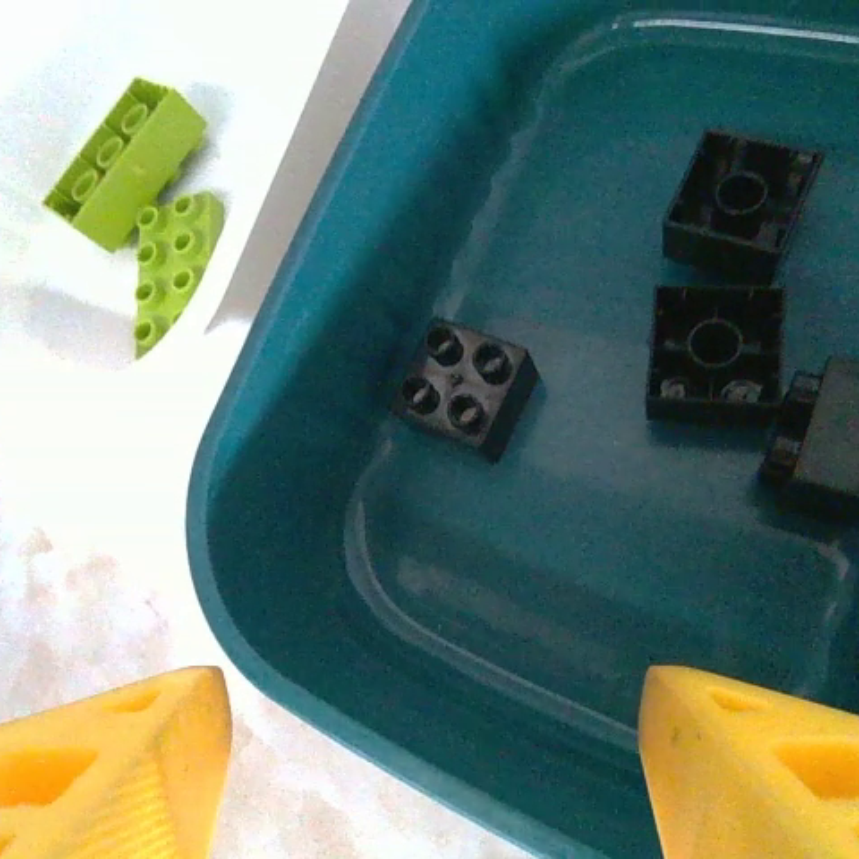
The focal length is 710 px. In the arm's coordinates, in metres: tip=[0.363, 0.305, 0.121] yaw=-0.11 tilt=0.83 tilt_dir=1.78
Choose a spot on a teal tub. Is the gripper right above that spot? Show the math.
Teal tub: pixel (464, 616)
Spot straight below the gripper: (559, 688)
Error right in the image ~ -0.025 m
Error up in the image ~ 0.019 m
Image right, in the arm's axes = (cos(yaw), sin(yaw)) = (cos(-0.11), sin(-0.11)) = (0.994, -0.110)
Image up, in the arm's axes = (-sin(yaw), cos(yaw)) = (0.110, 0.994)
Move = error right * image right + error up * image up = -0.025 * (0.994, -0.110) + 0.019 * (0.110, 0.994) = (-0.023, 0.022) m
New position = tip + move = (0.363, 0.305) + (-0.023, 0.022) = (0.340, 0.327) m
Length of the move = sqrt((-0.023)**2 + 0.022**2) = 0.032 m
Lined up (within 0.02 m)? 0.032 >= 0.02, so no
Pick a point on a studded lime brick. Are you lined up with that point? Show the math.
Studded lime brick: pixel (135, 153)
Spot straight below the gripper: (559, 688)
Error right in the image ~ -0.139 m
Error up in the image ~ 0.187 m
Image right, in the arm's axes = (cos(yaw), sin(yaw)) = (cos(-0.11), sin(-0.11)) = (0.994, -0.110)
Image up, in the arm's axes = (-sin(yaw), cos(yaw)) = (0.110, 0.994)
Move = error right * image right + error up * image up = -0.139 * (0.994, -0.110) + 0.187 * (0.110, 0.994) = (-0.118, 0.201) m
New position = tip + move = (0.363, 0.305) + (-0.118, 0.201) = (0.245, 0.506) m
Length of the move = sqrt((-0.118)**2 + 0.201**2) = 0.233 m
Lined up (within 0.02 m)? 0.233 >= 0.02, so no
